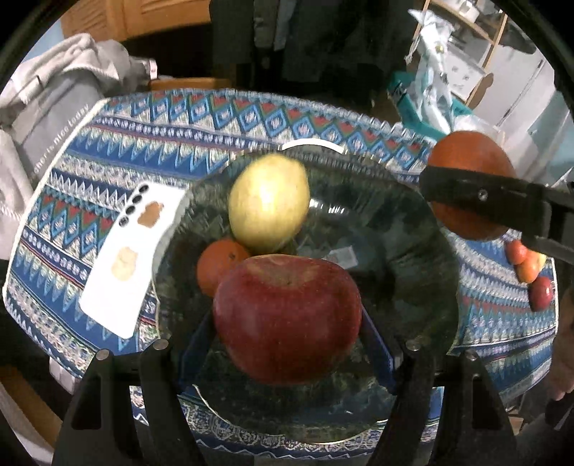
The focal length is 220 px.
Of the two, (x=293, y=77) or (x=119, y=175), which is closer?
(x=119, y=175)

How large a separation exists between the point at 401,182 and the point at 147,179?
276 mm

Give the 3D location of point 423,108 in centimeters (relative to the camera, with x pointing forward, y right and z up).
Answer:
(39.4, 34.6, 33.3)

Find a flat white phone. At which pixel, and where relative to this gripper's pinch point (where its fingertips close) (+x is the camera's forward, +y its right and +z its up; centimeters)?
(132, 258), offset (4.0, -14.3, 1.9)

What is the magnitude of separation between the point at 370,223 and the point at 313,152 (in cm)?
9.0

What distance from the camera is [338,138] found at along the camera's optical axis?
0.26 metres

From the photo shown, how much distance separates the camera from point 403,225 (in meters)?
0.19

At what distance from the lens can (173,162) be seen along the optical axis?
0.23 meters

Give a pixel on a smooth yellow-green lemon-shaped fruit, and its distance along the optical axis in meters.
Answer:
[269,202], 0.151 meters

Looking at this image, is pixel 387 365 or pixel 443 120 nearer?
pixel 387 365

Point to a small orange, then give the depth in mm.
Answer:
[220, 263], 147 mm

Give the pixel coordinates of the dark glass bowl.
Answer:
(412,286)

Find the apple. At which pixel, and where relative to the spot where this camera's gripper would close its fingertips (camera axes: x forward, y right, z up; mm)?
(287, 318), offset (-52, 1, 6)

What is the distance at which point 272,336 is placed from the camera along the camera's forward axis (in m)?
0.08

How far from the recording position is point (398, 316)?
0.571 feet

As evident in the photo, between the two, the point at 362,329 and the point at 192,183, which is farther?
the point at 192,183

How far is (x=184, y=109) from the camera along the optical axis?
0.24 metres

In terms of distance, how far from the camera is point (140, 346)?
140mm

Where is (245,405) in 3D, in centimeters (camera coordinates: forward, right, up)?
(12.8, -3.0, -12.2)

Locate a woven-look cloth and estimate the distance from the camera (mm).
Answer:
(250, 118), 249 mm

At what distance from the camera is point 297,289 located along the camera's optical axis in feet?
0.28

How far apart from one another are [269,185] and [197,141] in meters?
0.15

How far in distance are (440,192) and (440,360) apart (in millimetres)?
73
